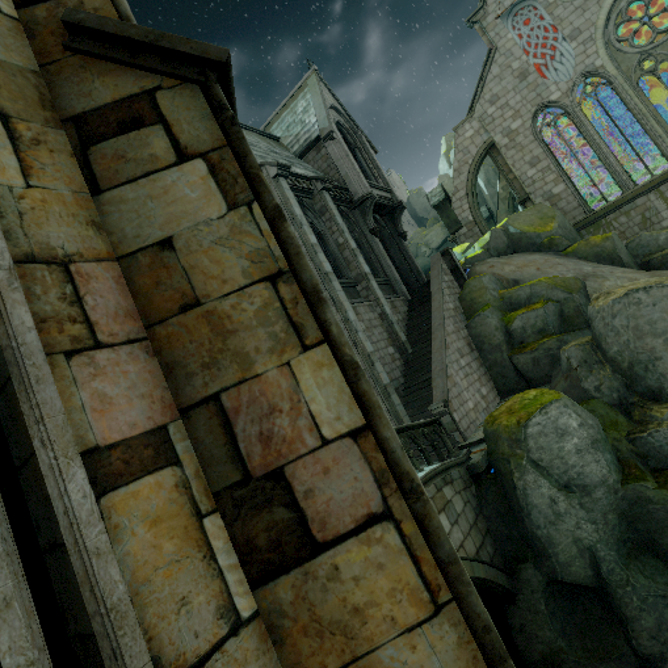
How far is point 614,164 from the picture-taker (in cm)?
2373

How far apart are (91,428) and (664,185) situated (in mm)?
28572

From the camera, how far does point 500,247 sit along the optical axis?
75.0 feet

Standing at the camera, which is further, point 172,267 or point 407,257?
point 407,257

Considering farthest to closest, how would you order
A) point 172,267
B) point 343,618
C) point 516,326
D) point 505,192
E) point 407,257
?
point 505,192
point 407,257
point 516,326
point 172,267
point 343,618

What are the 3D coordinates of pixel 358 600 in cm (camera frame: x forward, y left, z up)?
(199, -11, -124)

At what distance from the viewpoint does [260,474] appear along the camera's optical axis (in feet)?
6.73

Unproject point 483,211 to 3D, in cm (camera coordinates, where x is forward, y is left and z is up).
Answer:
(3876, -1325, 1102)

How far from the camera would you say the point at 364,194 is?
21.7 meters

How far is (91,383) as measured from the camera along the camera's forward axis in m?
1.79

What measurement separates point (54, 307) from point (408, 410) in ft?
48.9

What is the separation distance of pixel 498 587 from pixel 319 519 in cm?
996

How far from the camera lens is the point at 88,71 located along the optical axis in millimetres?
2429

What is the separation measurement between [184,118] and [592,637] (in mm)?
12715

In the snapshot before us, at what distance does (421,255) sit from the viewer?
51682mm

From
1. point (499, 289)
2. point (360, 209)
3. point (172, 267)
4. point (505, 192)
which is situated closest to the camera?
point (172, 267)

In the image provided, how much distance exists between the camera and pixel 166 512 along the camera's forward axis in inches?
70.7

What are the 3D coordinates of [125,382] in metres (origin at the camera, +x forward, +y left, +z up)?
(1.92, 0.99, -0.23)

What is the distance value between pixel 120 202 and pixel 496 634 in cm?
288

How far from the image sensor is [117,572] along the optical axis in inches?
59.0

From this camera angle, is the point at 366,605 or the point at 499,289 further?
the point at 499,289

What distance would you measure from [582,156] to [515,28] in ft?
119
